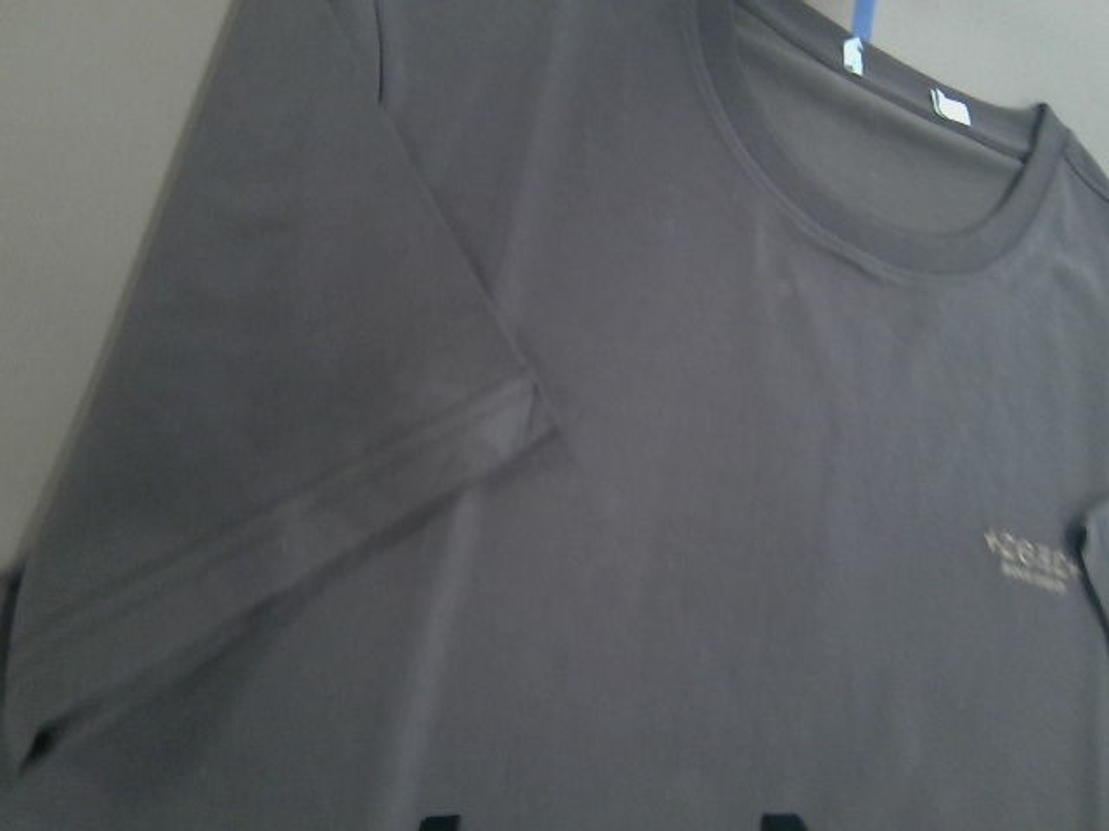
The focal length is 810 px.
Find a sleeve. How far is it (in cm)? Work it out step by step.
Position in the image: (314, 373)
Edges: (107, 351), (463, 486)
Span in the image = √((463 - 107)² + (486 - 351)²) = 381 px
True span ≈ 10.5 cm
Depth = focal length × true span / span in the image = 810 × 10.5 / 381 = 22.3 cm
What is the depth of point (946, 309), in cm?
33.5
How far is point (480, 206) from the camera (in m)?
0.265
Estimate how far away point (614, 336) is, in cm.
27.5
